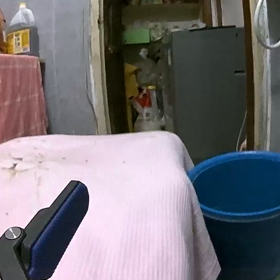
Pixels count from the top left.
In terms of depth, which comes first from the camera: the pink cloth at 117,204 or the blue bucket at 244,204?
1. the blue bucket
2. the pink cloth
2
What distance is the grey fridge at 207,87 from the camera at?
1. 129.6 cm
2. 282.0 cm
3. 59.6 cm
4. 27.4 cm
1
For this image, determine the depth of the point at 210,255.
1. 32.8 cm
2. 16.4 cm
1
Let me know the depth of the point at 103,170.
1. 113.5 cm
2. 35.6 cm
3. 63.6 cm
2
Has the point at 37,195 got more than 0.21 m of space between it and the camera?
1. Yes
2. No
1
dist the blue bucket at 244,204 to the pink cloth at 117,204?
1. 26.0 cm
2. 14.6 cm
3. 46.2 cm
3
